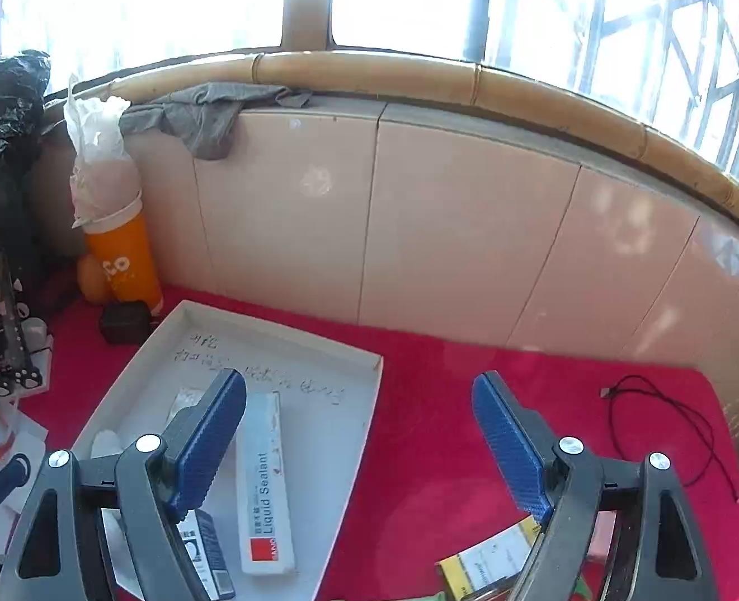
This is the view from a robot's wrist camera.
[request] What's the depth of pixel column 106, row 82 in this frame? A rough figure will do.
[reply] 36cm
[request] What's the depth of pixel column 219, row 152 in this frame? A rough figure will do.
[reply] 29cm
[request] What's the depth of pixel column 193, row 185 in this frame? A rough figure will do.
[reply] 34cm
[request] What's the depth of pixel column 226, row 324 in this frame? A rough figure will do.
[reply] 38cm
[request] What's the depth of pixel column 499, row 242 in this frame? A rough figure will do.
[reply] 34cm
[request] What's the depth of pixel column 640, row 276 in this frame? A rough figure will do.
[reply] 33cm
